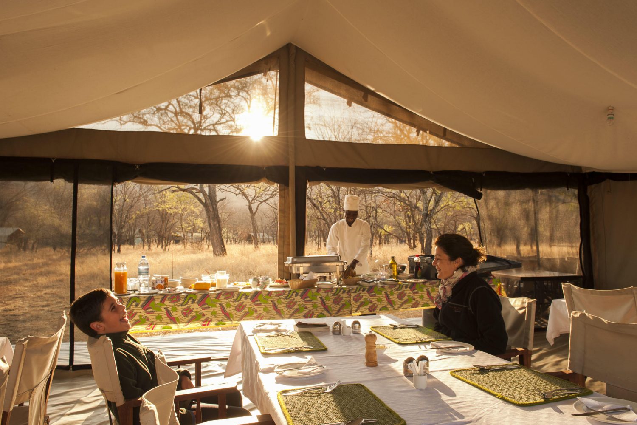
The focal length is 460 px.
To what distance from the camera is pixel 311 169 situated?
489 cm

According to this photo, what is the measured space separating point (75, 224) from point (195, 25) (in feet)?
7.33

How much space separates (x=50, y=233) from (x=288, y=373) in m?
3.34

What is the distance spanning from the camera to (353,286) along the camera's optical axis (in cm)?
430

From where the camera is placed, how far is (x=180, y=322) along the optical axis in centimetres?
386

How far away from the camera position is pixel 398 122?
17.5 feet

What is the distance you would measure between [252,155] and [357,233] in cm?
141

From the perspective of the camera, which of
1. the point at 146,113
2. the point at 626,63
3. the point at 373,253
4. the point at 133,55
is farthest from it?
the point at 373,253

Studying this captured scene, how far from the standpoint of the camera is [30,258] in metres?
4.03

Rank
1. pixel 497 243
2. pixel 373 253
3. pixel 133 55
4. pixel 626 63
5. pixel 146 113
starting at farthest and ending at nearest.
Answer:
pixel 373 253 > pixel 497 243 > pixel 146 113 > pixel 133 55 > pixel 626 63

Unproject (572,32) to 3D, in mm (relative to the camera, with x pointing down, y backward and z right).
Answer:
(-863, -2221, 1217)

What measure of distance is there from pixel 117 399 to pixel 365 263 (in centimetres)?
357

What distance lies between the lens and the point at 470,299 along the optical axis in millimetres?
2381

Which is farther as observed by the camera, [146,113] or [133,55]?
[146,113]

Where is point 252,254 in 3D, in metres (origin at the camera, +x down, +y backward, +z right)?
(0.51, -5.57, -0.80)

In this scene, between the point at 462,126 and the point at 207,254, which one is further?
the point at 207,254

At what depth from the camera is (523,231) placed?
5.47m

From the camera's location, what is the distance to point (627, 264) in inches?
214

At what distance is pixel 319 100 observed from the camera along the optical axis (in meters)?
5.11

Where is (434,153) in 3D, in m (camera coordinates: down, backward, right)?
(-0.67, -5.29, 1.33)

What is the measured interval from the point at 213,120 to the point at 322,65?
1.37 m

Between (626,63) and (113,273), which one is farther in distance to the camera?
(113,273)

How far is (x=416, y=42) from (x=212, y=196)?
3082 mm
